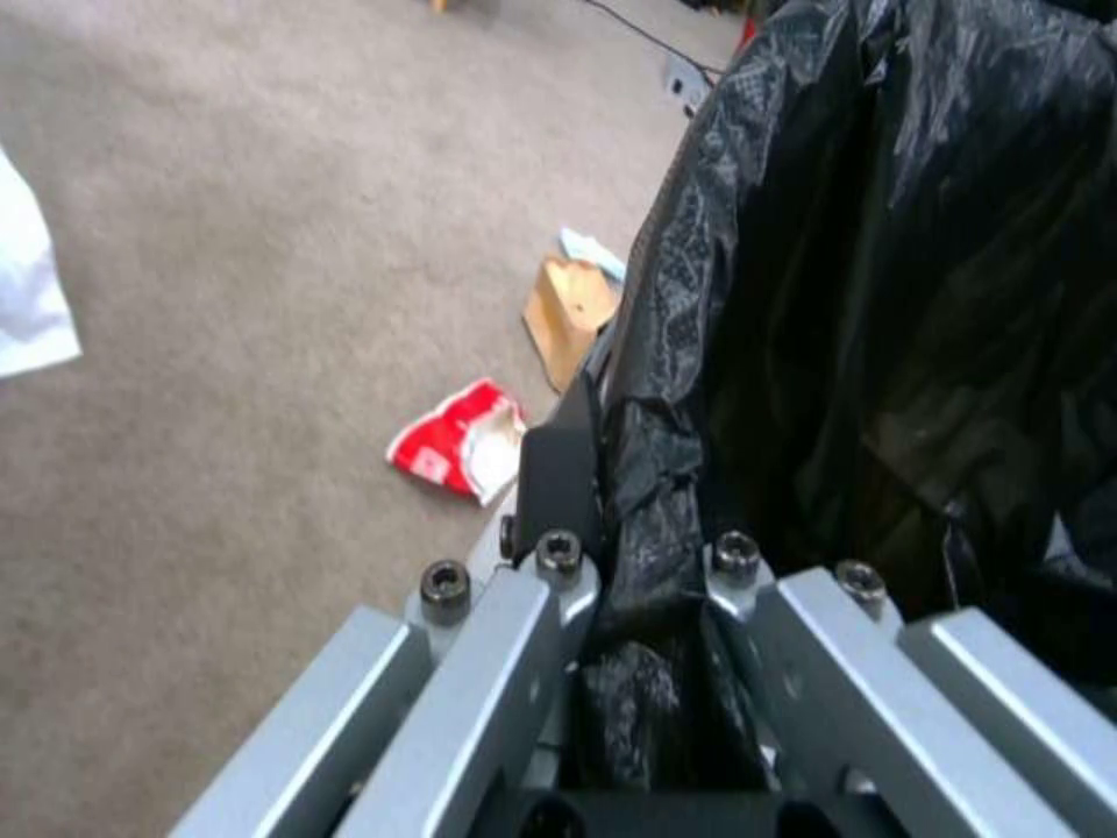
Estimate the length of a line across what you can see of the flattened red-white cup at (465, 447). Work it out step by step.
Real size ≈ 12.6 cm
Edges: (428, 482), (515, 401)
Size in the image = √((515 − 428)² + (482 − 401)²) = 119 px
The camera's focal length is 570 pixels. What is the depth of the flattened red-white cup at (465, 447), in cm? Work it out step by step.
Distance = focal length × real size ÷ size in the image = 570 × 12.6 ÷ 119 = 60.4 cm
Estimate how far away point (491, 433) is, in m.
0.625
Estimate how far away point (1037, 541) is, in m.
0.192
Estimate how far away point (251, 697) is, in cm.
43.1
